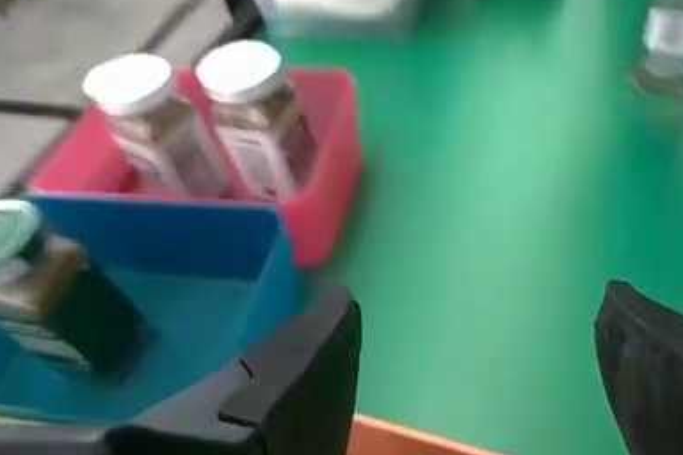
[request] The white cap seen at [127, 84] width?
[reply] 0.050 meters
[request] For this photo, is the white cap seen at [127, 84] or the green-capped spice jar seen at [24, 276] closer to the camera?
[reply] The green-capped spice jar is closer.
